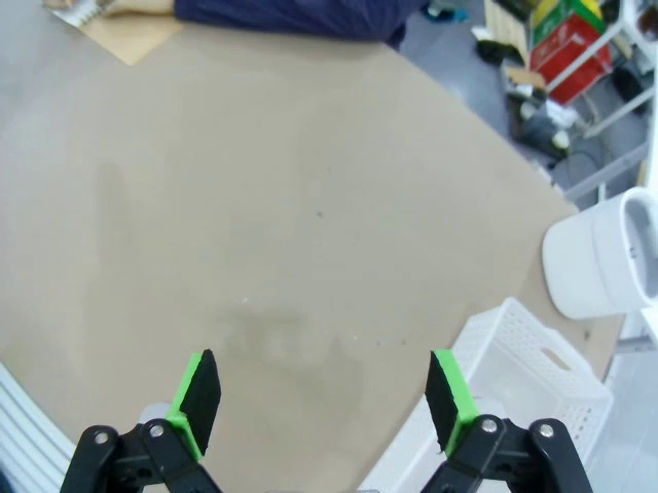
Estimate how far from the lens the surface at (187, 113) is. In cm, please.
Looks like 36.7 cm.
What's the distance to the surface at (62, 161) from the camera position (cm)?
The depth is 32.8 cm.
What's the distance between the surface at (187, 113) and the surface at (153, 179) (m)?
Around 0.084 m, point to point.
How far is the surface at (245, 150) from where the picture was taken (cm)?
The camera is 37.1 cm from the surface at (245, 150).
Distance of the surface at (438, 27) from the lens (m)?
1.671 m, roughly.
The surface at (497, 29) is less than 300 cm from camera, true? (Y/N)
Y
